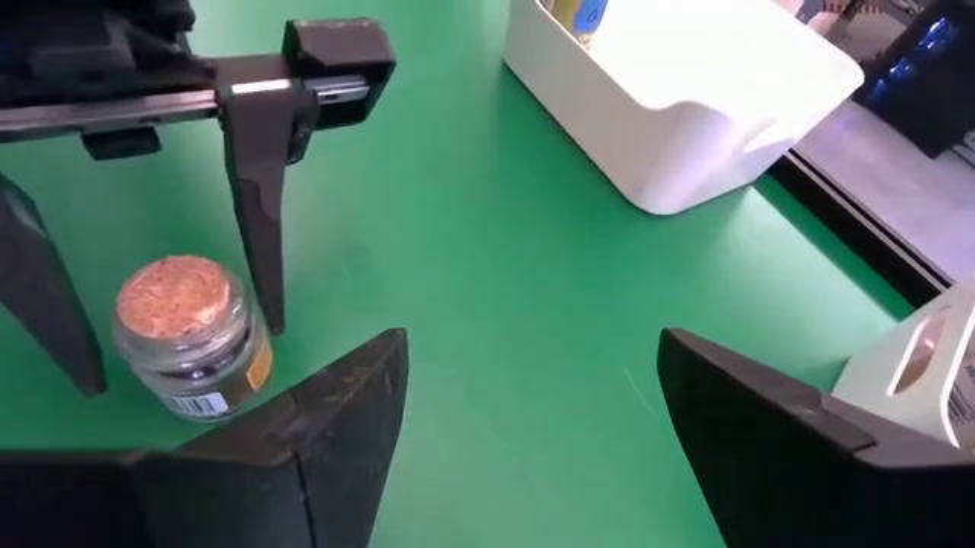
Smaller in real life: the small spice jar at column 191, row 332 or the cork-coloured lid at column 174, row 296?
The cork-coloured lid.

Give the horizontal direction the small spice jar at column 191, row 332 has to move in to be centred in the image.
Right.

Could you work out how the orange label at column 259, row 372 must move to reach the small spice jar at column 191, row 332, in terms of the camera's left/right, up/down and forward/back? Answer in centimeters. No need to be exact.
1 cm to the left, then 2 cm up, then 3 cm back.

Would the cork-coloured lid at column 174, row 296 need to be nudged right or left to be horizontally centred in the image?
Right.

